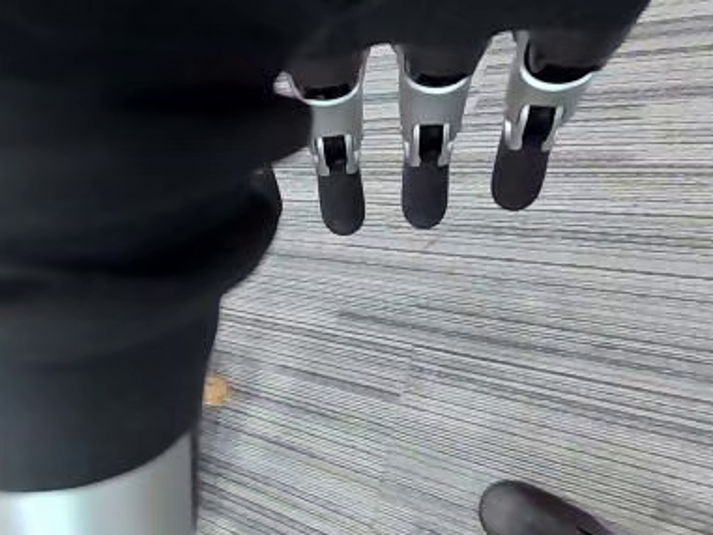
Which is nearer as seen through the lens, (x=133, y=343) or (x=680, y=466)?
(x=133, y=343)

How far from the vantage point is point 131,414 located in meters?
0.063

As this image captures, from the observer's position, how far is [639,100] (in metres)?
0.605

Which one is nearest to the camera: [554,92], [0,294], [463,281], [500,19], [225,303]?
[0,294]

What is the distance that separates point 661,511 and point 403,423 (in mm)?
240

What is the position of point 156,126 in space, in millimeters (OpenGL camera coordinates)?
(-17, 12, -50)

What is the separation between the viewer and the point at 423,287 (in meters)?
0.655

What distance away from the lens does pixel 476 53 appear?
0.413 feet

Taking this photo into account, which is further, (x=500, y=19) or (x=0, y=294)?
(x=500, y=19)

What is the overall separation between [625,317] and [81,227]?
569 mm

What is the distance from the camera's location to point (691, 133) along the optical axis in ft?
1.883

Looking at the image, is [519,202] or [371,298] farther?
[371,298]

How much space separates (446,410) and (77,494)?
564 mm

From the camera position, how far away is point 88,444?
61 mm

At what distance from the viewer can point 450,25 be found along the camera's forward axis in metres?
0.082

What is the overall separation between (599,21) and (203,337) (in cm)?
6.9

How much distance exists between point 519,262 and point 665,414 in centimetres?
19.0

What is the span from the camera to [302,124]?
0.220 ft

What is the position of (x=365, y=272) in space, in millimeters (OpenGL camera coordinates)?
(11, -6, -698)

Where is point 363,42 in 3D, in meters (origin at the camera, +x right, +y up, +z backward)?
(0.001, 0.031, -0.084)

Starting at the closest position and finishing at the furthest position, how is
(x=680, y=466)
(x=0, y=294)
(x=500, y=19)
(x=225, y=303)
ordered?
(x=0, y=294), (x=500, y=19), (x=680, y=466), (x=225, y=303)

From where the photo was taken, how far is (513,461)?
0.553 metres

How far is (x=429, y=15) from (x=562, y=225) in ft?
1.831
